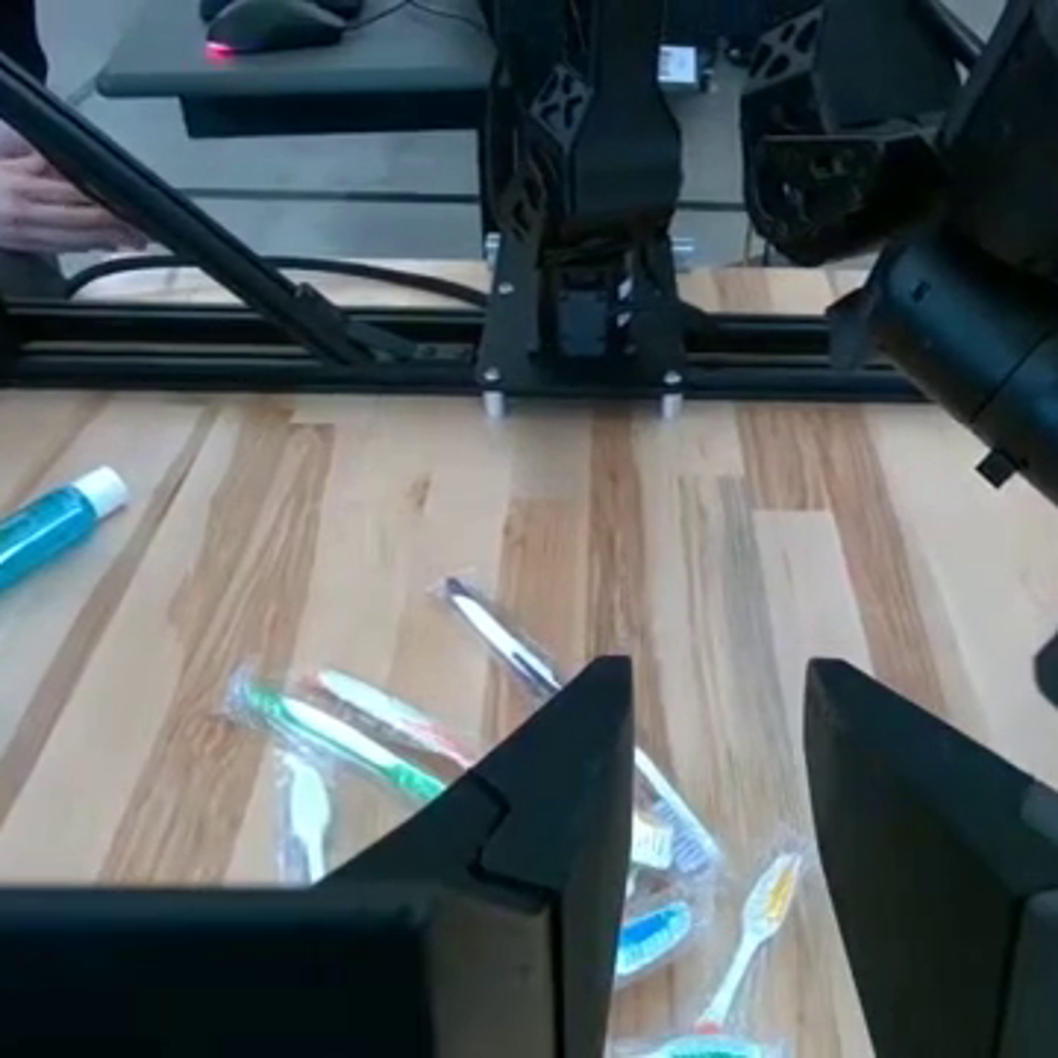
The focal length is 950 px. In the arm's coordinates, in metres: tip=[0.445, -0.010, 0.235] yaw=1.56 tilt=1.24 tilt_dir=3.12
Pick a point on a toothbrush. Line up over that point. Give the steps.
Toothbrush: at (768, 900)
Spot straight below the gripper: below the image
Gap right in the image ≈ 0.049 m
Gap up in the image ≈ 0.111 m
Image right, in the arm's axes = (cos(yaw), sin(yaw)) = (cos(1.56), sin(1.56)) = (0.011, 1.000)
Image up, in the arm's axes = (-sin(yaw), cos(yaw)) = (-1.000, 0.011)
Move = gap right × image right + gap up × image up = 0.049 × (0.011, 1.000) + 0.111 × (-1.000, 0.011) = (-0.110, 0.050) m
Goal = tip + move = (0.445, -0.010) + (-0.110, 0.050) = (0.335, 0.040) m
Length of the move = √((-0.110)² + 0.050²) = 0.121 m
Lined up to begin with (within 0.02 m)? 0.121 ≥ 0.02, so no
